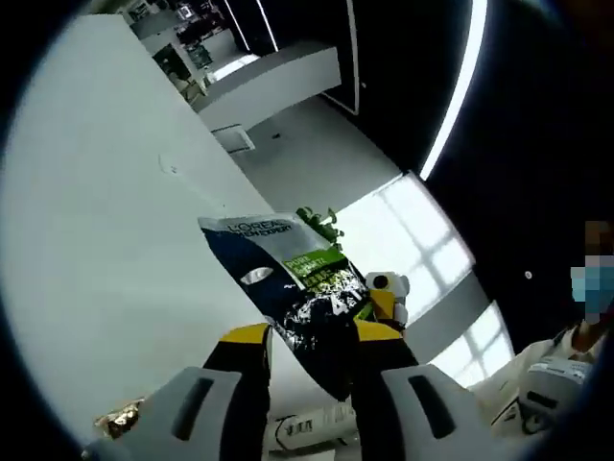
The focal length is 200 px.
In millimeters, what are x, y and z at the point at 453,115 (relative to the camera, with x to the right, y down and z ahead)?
(1313, -1058, 1312)

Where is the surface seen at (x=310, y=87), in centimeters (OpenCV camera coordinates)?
(-1.7, -212.0, 249.7)

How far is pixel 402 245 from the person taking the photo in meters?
2.523

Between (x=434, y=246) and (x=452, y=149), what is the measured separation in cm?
133.8

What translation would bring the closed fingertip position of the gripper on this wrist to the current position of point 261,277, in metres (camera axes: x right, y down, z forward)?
(-0.031, -0.019, 0.006)

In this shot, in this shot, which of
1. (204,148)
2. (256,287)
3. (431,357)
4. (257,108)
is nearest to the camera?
(256,287)

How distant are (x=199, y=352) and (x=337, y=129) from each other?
138.72 inches

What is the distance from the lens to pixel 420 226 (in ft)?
8.391

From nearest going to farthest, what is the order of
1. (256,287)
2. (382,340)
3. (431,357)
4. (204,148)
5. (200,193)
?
(382,340) < (256,287) < (200,193) < (204,148) < (431,357)

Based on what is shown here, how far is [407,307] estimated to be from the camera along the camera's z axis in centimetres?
227.1

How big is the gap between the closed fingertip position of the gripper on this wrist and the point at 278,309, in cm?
1.9

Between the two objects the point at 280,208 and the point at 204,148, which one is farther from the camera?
the point at 280,208

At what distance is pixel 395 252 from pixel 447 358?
175.0 centimetres

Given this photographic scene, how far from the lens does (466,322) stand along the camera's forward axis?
198.3 centimetres

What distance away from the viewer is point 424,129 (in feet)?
7.329

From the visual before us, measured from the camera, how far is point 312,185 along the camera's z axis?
2858 mm

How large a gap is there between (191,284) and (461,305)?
3.054 metres

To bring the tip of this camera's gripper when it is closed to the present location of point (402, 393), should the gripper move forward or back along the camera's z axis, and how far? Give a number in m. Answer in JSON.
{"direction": "back", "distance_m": 0.079}

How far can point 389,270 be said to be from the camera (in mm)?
2459

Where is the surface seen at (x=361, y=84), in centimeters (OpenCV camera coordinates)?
(73.9, -216.8, 238.5)

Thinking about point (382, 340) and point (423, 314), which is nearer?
point (382, 340)

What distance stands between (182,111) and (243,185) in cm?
50.4

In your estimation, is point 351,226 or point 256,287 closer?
point 256,287

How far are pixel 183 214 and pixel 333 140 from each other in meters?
3.159

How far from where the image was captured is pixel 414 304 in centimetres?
226.0

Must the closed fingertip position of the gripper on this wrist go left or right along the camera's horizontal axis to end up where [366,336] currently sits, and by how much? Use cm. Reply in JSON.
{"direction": "right", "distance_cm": 2.9}

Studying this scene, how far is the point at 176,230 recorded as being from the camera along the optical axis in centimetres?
24.3
